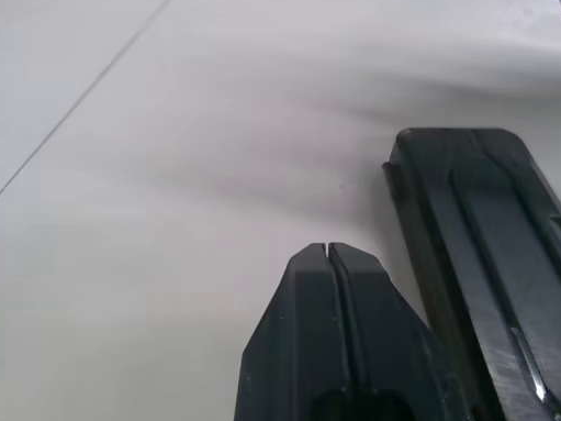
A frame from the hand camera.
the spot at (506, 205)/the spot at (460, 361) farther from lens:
The spot at (506, 205).
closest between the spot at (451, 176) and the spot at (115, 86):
The spot at (451, 176).
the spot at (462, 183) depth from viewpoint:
22.1 centimeters.
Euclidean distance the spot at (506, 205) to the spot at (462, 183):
2.4 centimeters.
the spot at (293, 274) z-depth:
7.4 centimeters.
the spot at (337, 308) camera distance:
6.6 centimeters.
